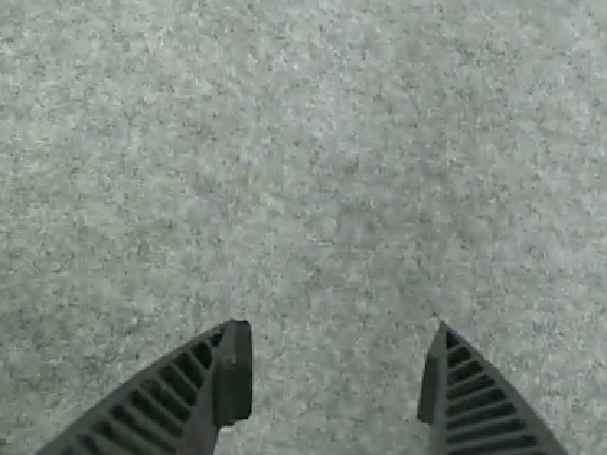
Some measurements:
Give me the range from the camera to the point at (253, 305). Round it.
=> It's about 30 centimetres away.
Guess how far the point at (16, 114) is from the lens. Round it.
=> Roughly 29 centimetres from the viewpoint.
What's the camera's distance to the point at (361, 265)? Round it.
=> Depth: 32 centimetres.
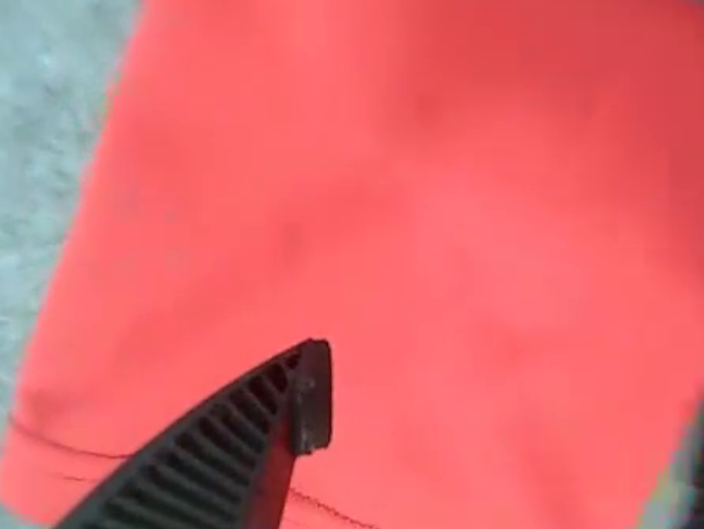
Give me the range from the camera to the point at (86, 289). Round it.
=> It's about 20 centimetres away.
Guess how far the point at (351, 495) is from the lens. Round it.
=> Roughly 20 centimetres from the viewpoint.
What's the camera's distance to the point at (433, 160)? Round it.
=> Depth: 17 centimetres.
